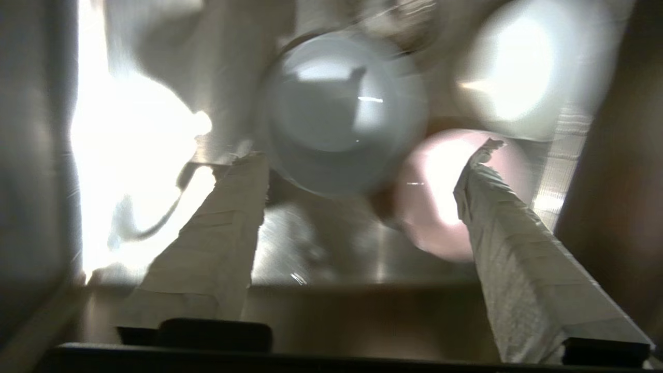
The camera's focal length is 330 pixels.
What's the depth of pixel <638, 265> in this frame?
Answer:
30.6 cm.
If you stretched a string from pixel <638, 265> straight to pixel <359, 59>, how long would it be?
Answer:
Around 32.1 cm, point to point.
How far away from the viewer does pixel <333, 198> sit?
Answer:
I'd estimate 32.5 cm.
How far is pixel <351, 200> from where the picture was taken?
Answer:
It's about 32.9 cm away.
Distance of pixel <564, 198> from the lens?
Answer:
Maybe 37.1 cm.
